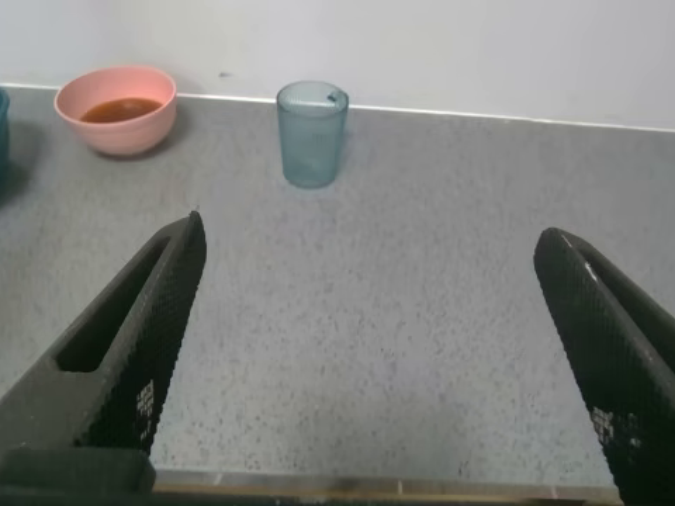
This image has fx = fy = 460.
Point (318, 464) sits 36.1cm from the camera.
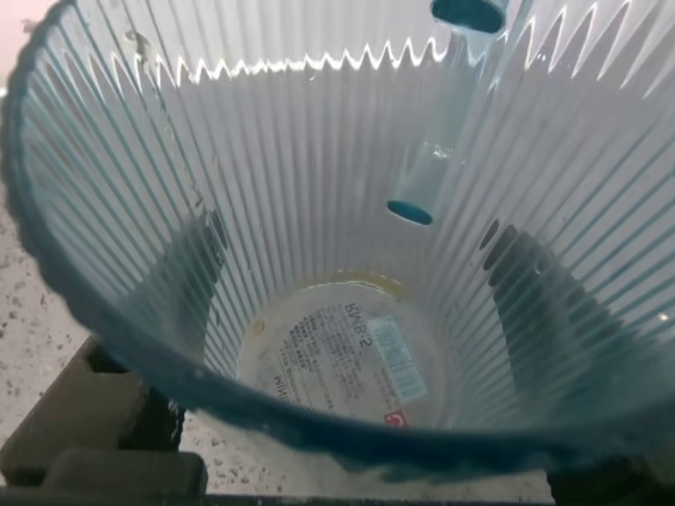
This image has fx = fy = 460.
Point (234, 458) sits 17.2cm from the camera.
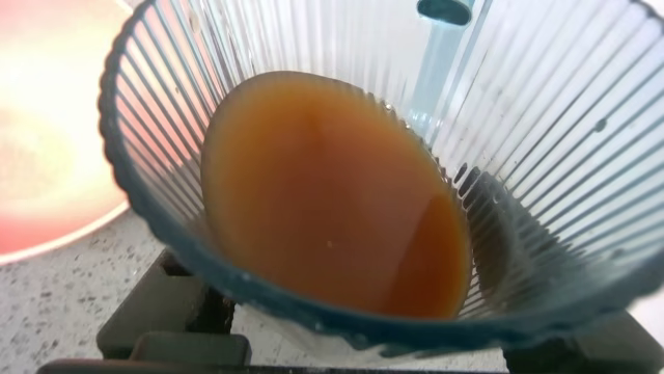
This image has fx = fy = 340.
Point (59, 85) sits 19.2cm from the camera.
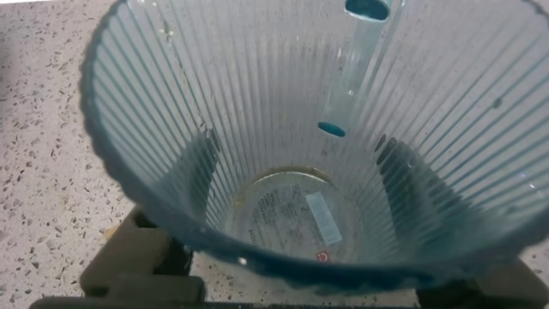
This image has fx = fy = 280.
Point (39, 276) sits 13.9cm from the camera.
